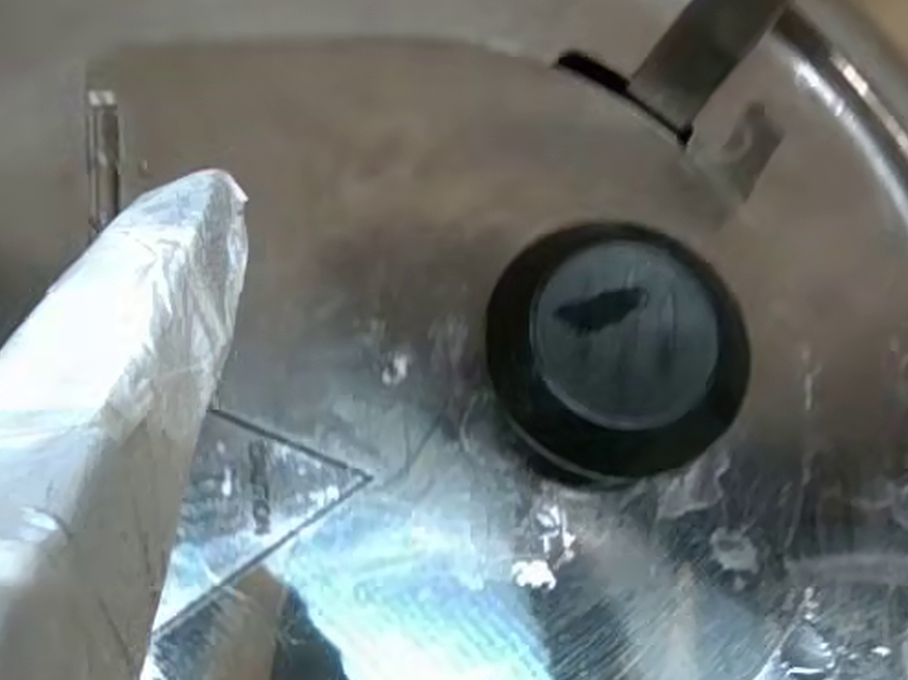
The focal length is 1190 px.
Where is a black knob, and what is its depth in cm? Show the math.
Location: (616, 342)
Edge pixels: (577, 226), (656, 473)
Size in pixels = √((656 − 577)² + (473 − 226)²) = 259 px
Real size ≈ 4.3 cm
Distance from the camera = focal length × real size ÷ size in pixels = 1190 × 4.3 ÷ 259 = 19.8 cm
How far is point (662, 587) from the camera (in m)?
0.191
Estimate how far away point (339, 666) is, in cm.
17.5
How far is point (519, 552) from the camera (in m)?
0.188
